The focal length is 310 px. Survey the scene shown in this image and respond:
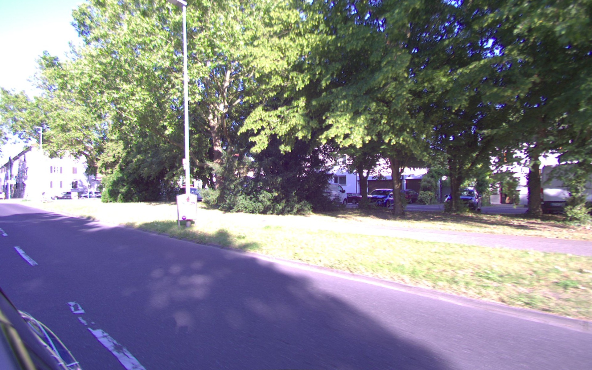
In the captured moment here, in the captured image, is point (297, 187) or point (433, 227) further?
point (297, 187)

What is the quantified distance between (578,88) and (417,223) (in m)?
6.28

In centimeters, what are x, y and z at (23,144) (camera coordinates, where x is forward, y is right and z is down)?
(3933, -3429, -492)

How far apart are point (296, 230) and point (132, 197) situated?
101 ft

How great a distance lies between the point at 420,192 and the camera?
30.9 metres

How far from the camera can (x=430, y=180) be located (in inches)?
1237

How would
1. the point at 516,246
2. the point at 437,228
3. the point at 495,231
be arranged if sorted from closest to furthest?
the point at 516,246 < the point at 495,231 < the point at 437,228

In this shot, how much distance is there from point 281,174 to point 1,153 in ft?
205

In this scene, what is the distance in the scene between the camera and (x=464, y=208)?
15.6 meters

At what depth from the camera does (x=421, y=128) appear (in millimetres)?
14148

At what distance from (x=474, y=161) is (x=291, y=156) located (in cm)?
982

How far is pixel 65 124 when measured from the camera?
31.6 metres

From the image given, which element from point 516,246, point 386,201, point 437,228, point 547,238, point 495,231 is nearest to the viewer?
point 516,246

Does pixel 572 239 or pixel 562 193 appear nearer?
pixel 572 239

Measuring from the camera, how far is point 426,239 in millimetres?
8032

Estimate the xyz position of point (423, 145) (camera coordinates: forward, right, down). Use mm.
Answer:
(11609, 4989, -1431)

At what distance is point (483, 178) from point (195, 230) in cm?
1203

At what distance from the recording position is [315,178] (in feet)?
58.2

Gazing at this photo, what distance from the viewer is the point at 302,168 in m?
17.6

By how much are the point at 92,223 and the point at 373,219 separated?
1374 cm

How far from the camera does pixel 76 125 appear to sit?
3261 cm

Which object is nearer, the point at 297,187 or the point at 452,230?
the point at 452,230

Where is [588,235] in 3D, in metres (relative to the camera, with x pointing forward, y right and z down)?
(8.65, 8.36, 1.41)
